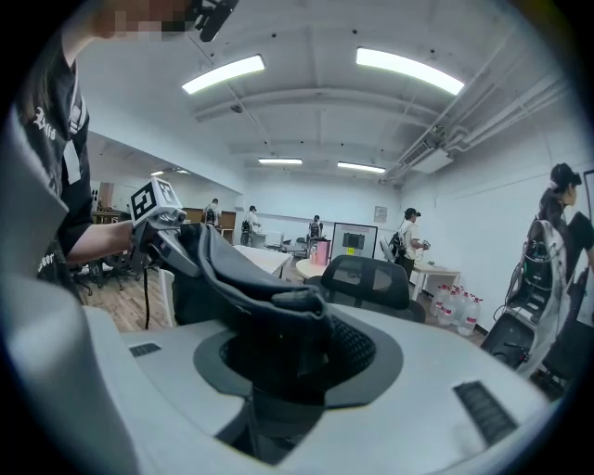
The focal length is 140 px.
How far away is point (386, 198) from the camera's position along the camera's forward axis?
4.54m

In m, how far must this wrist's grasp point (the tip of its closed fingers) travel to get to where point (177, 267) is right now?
0.18

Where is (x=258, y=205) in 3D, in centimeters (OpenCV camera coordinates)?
(-145.7, -101.2, 520.7)

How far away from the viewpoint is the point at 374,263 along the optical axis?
0.55m

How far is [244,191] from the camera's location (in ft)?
17.12

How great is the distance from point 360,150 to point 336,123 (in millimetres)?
1261

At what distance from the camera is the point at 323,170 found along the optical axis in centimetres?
458.0

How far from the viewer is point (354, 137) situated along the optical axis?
3.04 m

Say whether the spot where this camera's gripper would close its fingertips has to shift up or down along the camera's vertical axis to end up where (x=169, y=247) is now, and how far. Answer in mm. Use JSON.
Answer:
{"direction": "up", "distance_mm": 30}

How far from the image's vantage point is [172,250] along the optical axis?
0.17 m

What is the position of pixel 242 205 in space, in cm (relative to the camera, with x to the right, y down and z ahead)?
(-212.9, -104.3, 527.5)

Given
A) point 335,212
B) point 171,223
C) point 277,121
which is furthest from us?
point 335,212

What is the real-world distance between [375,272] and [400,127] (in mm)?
3575

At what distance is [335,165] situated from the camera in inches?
176.16

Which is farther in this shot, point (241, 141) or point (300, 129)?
point (241, 141)

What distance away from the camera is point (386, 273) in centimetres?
49.9

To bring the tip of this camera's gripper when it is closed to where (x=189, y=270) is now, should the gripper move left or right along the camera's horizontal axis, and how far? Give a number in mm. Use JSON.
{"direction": "left", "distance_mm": 152}

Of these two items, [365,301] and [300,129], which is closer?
[365,301]

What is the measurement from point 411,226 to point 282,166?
4.39m

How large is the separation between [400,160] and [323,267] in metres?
3.42

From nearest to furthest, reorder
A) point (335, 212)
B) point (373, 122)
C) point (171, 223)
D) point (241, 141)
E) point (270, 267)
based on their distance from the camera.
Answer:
point (171, 223)
point (270, 267)
point (373, 122)
point (241, 141)
point (335, 212)

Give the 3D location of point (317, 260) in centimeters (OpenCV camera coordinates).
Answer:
(25.0, 33.2, 158.5)

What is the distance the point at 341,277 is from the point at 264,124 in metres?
3.93

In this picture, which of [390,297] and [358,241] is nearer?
[390,297]

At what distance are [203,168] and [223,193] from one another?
178.9 centimetres

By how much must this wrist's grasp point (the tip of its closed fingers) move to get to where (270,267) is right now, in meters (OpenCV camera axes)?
(-0.219, 0.262, 1.077)

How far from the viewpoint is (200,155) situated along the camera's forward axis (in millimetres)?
3003
